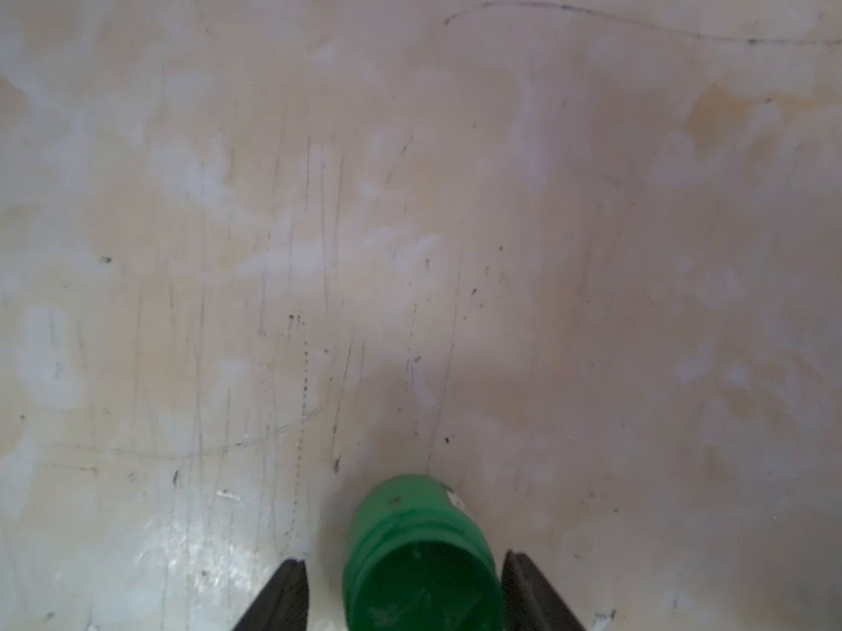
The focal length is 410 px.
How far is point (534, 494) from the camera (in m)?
0.11
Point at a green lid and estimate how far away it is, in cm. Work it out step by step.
Pixel: (438, 630)
Edges: (344, 596), (498, 582)
Size in the image = √((498 - 344)² + (596 - 582)²) = 155 px
Physical size ≈ 3.3 cm
Depth = focal length × physical size / size in the image = 410 × 3.3 / 155 = 8.7 cm
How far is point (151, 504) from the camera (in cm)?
10.4
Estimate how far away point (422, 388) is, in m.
0.11
